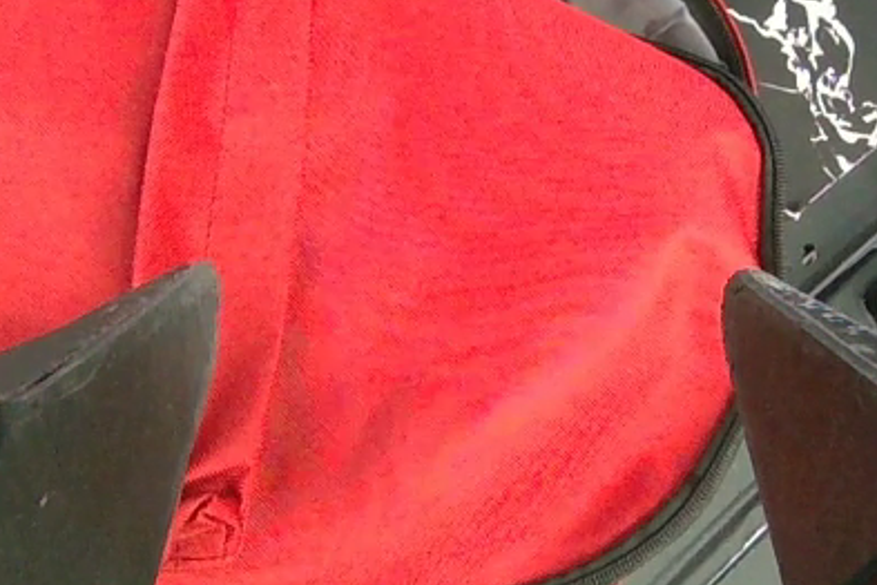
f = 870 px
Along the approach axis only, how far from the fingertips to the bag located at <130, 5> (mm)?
157 mm
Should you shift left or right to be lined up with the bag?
left
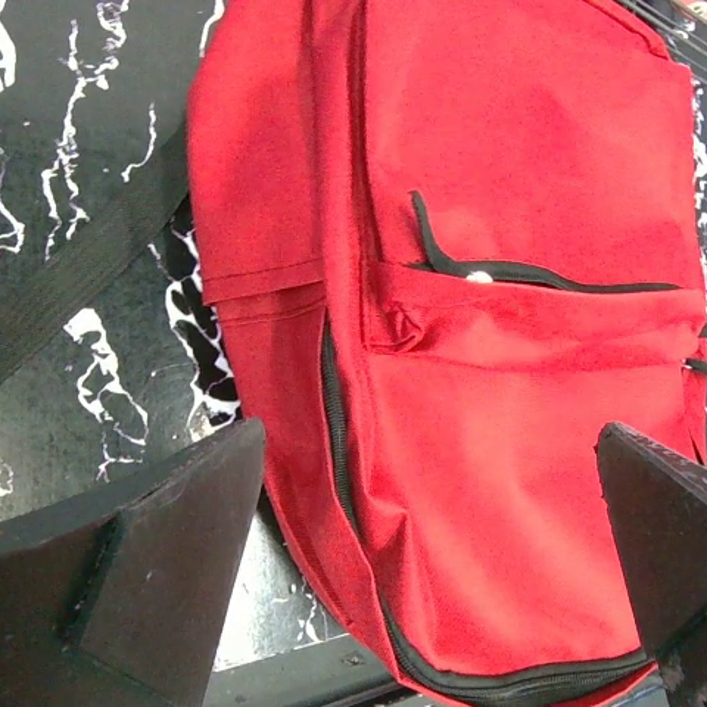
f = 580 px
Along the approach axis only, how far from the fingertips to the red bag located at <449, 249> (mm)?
115 mm
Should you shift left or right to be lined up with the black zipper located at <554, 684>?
right
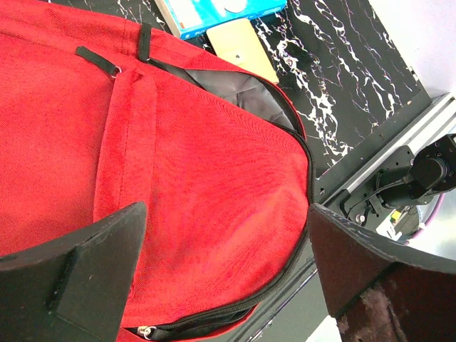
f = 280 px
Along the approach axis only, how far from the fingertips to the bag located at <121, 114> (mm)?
131 mm
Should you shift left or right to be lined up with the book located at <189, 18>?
left
